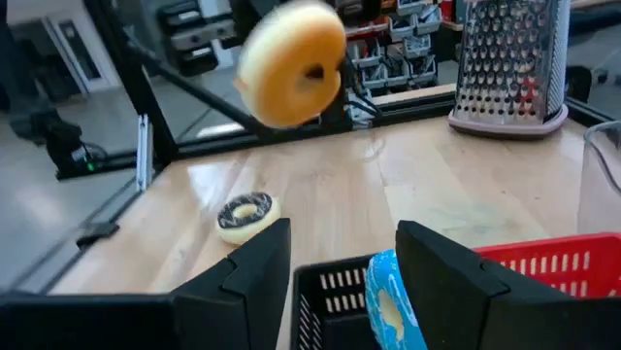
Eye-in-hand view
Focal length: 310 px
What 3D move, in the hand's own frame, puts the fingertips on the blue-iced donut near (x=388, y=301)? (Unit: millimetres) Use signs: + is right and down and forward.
[+40, +94, +69]
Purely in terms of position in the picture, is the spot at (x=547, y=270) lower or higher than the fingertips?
lower
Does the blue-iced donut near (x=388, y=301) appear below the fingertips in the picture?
yes
